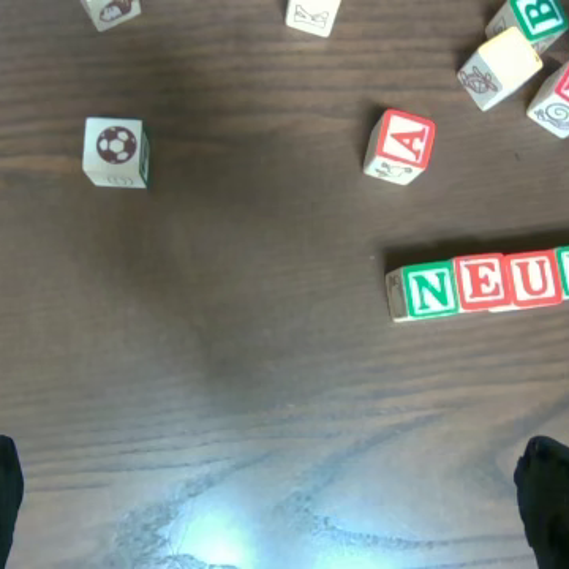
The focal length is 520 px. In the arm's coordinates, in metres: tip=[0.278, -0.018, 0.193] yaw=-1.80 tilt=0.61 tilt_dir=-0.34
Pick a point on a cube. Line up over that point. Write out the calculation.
Cube: pixel (504, 62)
Spot straight below the gripper: (233, 397)
Offset right in the image ≈ 0.154 m
Offset up in the image ≈ 0.195 m
Image right, in the arm's axes = (cos(yaw), sin(yaw)) = (cos(-1.80), sin(-1.80)) = (-0.227, -0.974)
Image up, in the arm's axes = (-sin(yaw), cos(yaw)) = (0.974, -0.227)
Move = offset right * image right + offset up * image up = 0.154 * (-0.227, -0.974) + 0.195 * (0.974, -0.227) = (0.155, -0.194) m
New position = tip + move = (0.278, -0.018) + (0.155, -0.194) = (0.433, -0.212) m
Length of the move = sqrt(0.155^2 + (-0.194)^2) = 0.248 m
Lined up to begin with (within 0.02 m)? 0.248 >= 0.02, so no
